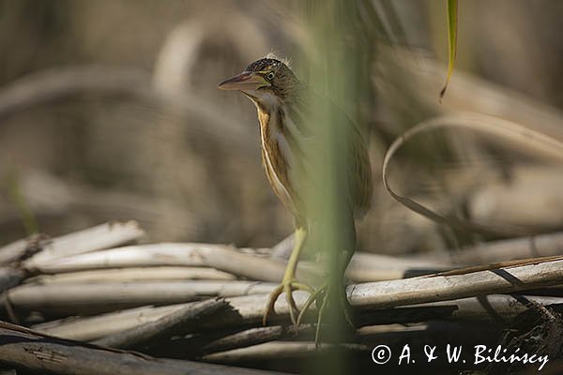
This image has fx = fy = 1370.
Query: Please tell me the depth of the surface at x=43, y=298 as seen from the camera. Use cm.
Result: About 104.9 centimetres
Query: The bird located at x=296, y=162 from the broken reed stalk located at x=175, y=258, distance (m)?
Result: About 0.181 metres
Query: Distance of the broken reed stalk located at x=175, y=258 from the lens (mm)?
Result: About 1060 millimetres
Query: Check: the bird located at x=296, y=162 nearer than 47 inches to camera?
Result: Yes
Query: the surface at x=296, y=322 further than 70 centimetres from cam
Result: Yes
